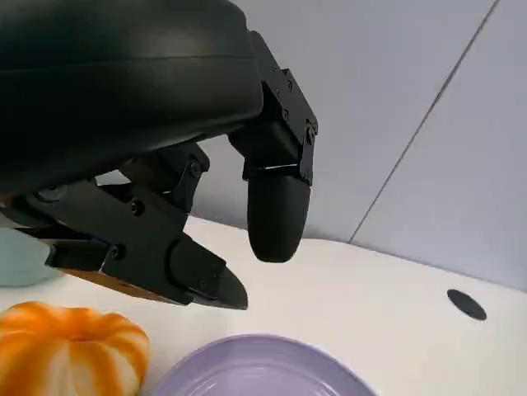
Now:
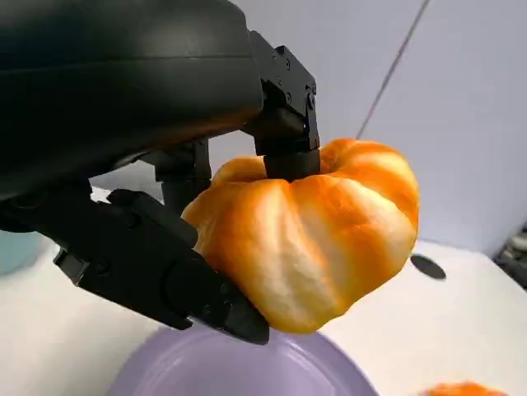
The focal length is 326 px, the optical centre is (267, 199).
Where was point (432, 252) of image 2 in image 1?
[471, 287]
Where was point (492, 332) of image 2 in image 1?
out of view
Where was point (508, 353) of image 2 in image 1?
out of view
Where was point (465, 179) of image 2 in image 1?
[510, 212]
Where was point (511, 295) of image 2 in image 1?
out of view
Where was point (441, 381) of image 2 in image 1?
out of view
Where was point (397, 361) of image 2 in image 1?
out of view
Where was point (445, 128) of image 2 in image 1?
[490, 158]
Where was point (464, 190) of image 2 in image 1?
[507, 223]
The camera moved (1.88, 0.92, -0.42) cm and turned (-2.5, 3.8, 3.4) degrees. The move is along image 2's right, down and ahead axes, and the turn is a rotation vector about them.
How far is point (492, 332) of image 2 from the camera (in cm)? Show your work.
Same point in image 1: out of view, so can't triangulate
Depth by eye: about 39.7 cm
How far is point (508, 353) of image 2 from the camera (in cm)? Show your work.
Same point in image 1: out of view, so can't triangulate
Depth by eye: about 37.4 cm
